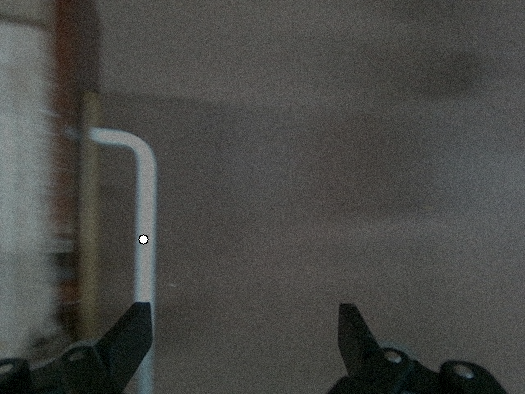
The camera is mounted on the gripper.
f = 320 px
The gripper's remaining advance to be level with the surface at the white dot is 151 mm.
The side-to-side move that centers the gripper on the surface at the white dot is 110 mm left.
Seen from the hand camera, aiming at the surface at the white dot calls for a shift up.
